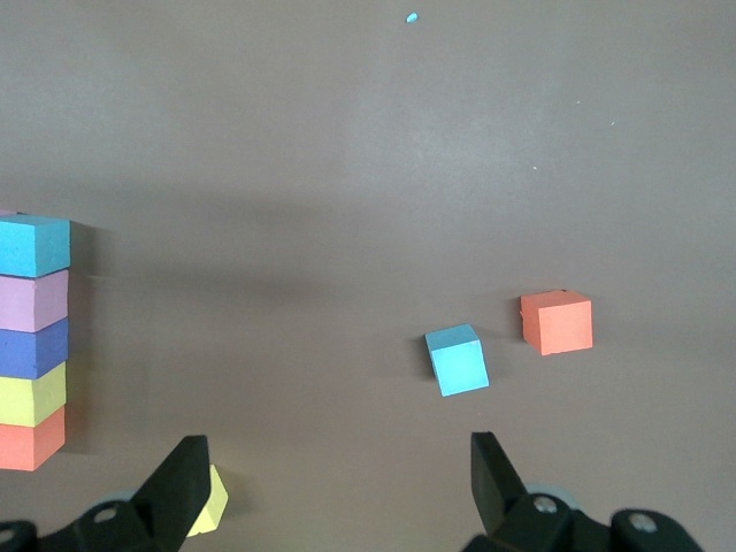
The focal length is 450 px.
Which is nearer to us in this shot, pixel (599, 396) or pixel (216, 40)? Pixel (216, 40).
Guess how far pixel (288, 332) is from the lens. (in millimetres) 574 millimeters.
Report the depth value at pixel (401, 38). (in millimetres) 499 millimeters.
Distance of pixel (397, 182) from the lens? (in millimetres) 534 millimeters.
